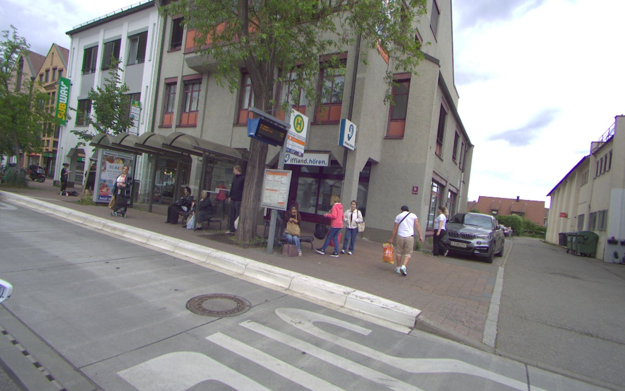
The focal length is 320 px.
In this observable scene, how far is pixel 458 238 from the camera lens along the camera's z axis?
11198mm

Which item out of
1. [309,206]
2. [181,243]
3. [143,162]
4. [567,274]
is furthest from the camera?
[143,162]

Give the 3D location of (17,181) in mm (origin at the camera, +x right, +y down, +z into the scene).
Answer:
(-16529, -1187, 17889)

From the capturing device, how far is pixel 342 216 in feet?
27.2

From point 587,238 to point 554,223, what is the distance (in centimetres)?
2360

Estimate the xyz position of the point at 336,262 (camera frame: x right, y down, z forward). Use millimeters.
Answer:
(541, 1346, 7666)

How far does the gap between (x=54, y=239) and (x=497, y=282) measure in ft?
32.7

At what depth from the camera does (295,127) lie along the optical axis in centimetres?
779

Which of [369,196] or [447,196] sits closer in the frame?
[369,196]

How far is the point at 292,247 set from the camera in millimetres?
7617

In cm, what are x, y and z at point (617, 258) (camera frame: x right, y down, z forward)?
(1495, 259, 1584)

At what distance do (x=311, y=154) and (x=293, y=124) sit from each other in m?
5.28

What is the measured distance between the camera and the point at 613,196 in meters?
16.2

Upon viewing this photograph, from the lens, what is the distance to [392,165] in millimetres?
12385

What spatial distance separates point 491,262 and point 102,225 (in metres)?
12.0

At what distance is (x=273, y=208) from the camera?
7511 mm

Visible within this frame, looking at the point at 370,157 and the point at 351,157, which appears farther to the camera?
the point at 370,157

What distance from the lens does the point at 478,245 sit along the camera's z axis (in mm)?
10858

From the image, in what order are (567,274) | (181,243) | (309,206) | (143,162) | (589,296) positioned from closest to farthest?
1. (181,243)
2. (589,296)
3. (567,274)
4. (309,206)
5. (143,162)

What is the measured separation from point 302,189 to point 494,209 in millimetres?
72933

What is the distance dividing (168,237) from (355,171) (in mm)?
6087

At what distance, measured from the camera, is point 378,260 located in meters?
8.74

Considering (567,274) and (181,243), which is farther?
(567,274)
